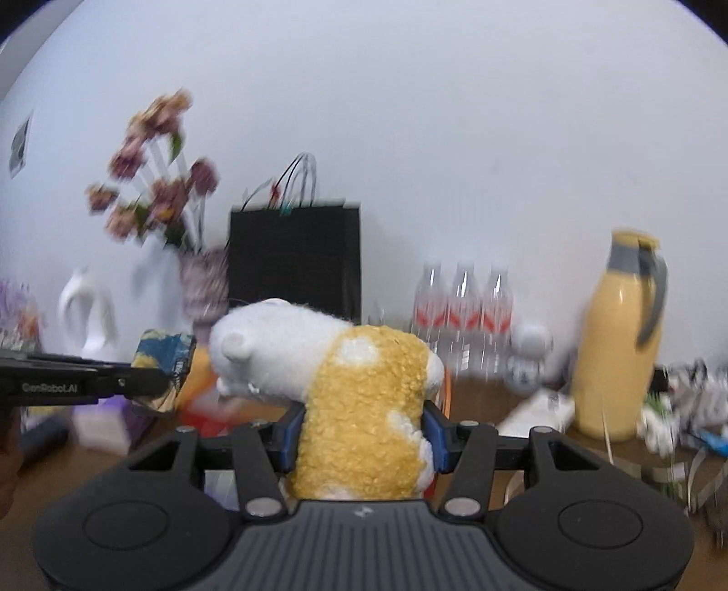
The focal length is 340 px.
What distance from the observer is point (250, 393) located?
0.469 feet

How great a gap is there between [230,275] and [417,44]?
620mm

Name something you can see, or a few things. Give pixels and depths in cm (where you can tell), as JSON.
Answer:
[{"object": "snack packet", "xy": [164, 359]}, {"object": "plush toy", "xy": [360, 409], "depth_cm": 11.0}]

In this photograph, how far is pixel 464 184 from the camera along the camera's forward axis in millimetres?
581

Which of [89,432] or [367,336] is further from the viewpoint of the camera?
[89,432]

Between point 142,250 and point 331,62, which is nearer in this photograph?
point 331,62

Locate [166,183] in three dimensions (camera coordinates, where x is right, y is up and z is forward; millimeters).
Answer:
(-364, 265, 504)

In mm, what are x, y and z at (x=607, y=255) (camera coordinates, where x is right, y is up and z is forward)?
(486, 146, 539)

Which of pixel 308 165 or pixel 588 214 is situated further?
pixel 308 165

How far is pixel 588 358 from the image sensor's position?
17.32 inches

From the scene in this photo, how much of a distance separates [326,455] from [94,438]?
474mm

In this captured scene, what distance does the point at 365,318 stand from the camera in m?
0.702

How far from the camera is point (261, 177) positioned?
67.4 centimetres

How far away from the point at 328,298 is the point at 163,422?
1.148ft

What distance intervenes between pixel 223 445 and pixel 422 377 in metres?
0.075

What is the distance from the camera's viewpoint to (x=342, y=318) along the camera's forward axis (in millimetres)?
585

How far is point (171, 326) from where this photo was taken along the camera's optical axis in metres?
0.856

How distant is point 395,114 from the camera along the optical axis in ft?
1.877
